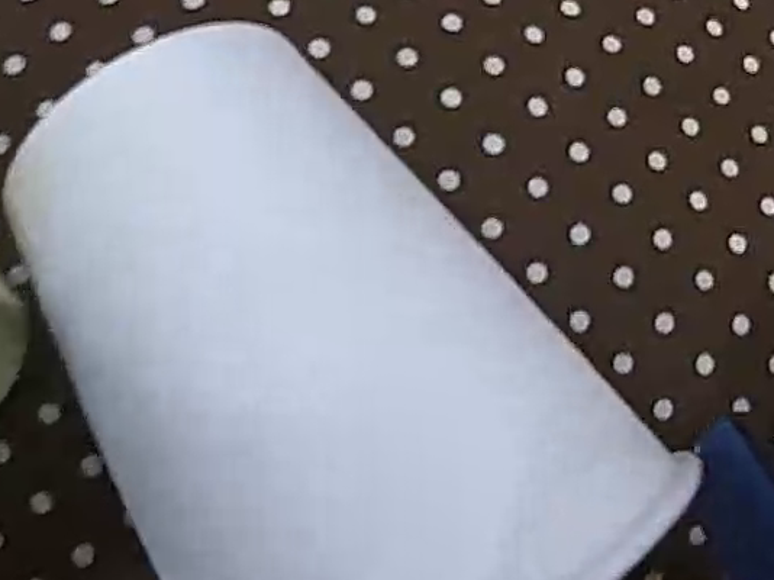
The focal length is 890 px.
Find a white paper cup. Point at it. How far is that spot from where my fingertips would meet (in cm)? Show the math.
Where the fingertips would meet: at (323, 408), depth ≈ 13.1 cm
White paper cup: at (370, 464), depth ≈ 9.1 cm
Forward = object depth - fingertip depth = 9.1 - 13.1 = -4.0 cm
Right of the fingertips ≈ 0.5 cm
Down from the fingertips ≈ -0.4 cm
Straight-line distance = √(forward² + right² + down²) = √((-4.0)² + 0.5² + (-0.4)²) = 4.1 cm
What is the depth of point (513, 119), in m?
0.172
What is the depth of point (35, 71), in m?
0.170
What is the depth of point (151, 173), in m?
0.113
